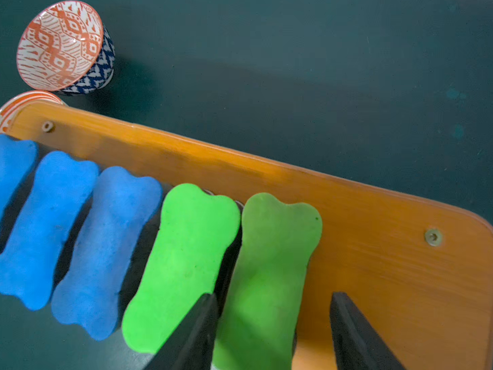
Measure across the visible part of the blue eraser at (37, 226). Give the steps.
Real size ≈ 2.8 cm
Edge pixels: (17, 218), (67, 238)
Apparent size = √((67 − 17)² + (238 − 218)²) = 54 px
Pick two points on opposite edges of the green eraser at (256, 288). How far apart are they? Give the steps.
Real size ≈ 2.9 cm
Edge pixels: (230, 283), (301, 298)
Apparent size = √((301 − 230)² + (298 − 283)²) = 73 px
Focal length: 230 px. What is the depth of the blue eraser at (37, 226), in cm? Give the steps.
Depth = focal length × real size / apparent size = 230 × 2.8 / 54 = 11.9 cm
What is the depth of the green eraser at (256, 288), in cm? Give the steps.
Depth = focal length × real size / apparent size = 230 × 2.9 / 73 = 9.1 cm
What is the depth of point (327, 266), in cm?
11.6
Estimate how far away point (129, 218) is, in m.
0.113
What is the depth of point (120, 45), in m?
0.345
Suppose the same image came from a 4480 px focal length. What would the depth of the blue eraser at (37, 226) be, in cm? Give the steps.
Depth = focal length × real size / apparent size = 4480 × 2.8 / 54 = 232.3 cm
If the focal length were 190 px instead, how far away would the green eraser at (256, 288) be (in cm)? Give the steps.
Depth = focal length × real size / apparent size = 190 × 2.9 / 73 = 7.5 cm
